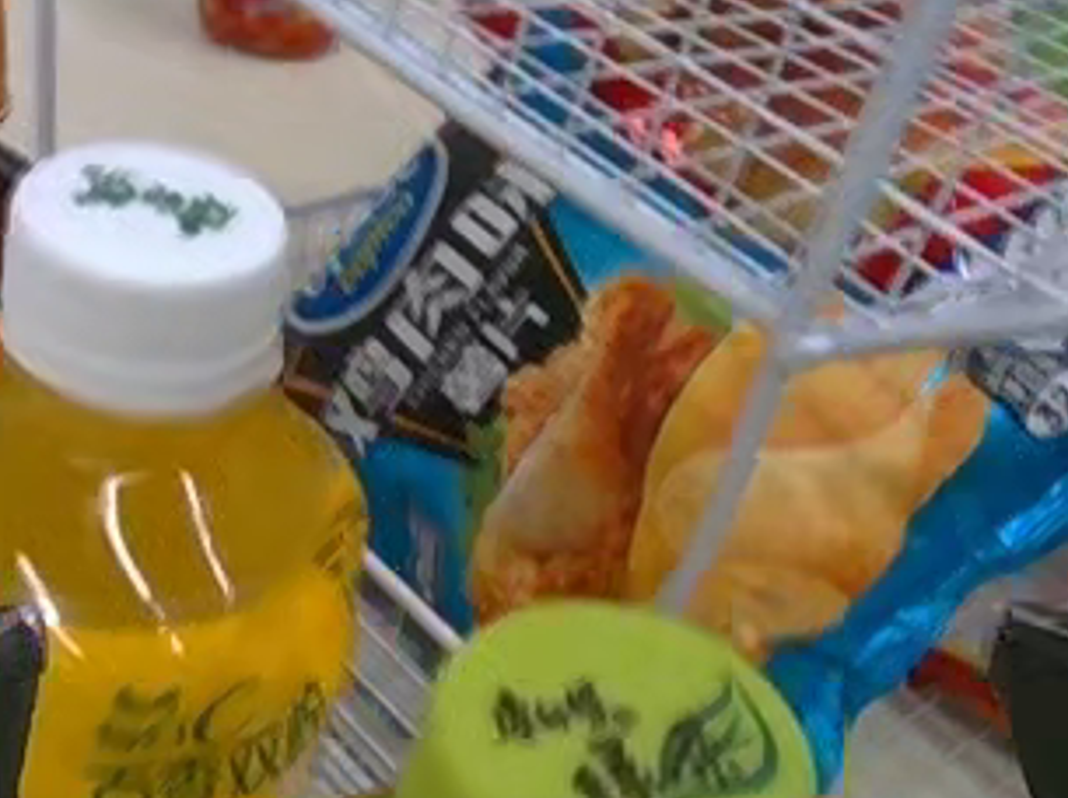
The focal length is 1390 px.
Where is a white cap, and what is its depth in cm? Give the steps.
Location: (141, 285)
Opposite edges: (6, 266), (285, 294)
Span in the image = sqrt((285 - 6)^2 + (294 - 266)^2) = 280 px
Actual span: about 2.9 cm
Distance = focal length * actual span / span in the image = 1390 * 2.9 / 280 = 14.4 cm
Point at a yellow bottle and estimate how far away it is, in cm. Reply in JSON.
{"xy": [120, 481], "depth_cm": 14.9}
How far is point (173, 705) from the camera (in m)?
0.153
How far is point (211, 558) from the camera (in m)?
0.154
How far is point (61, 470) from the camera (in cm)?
14.9
